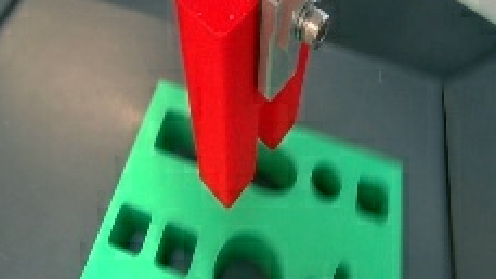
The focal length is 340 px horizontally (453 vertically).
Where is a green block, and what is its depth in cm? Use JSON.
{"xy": [317, 232], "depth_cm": 26.7}
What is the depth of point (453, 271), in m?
0.305
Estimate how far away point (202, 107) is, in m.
0.144
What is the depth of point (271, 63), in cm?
12.4
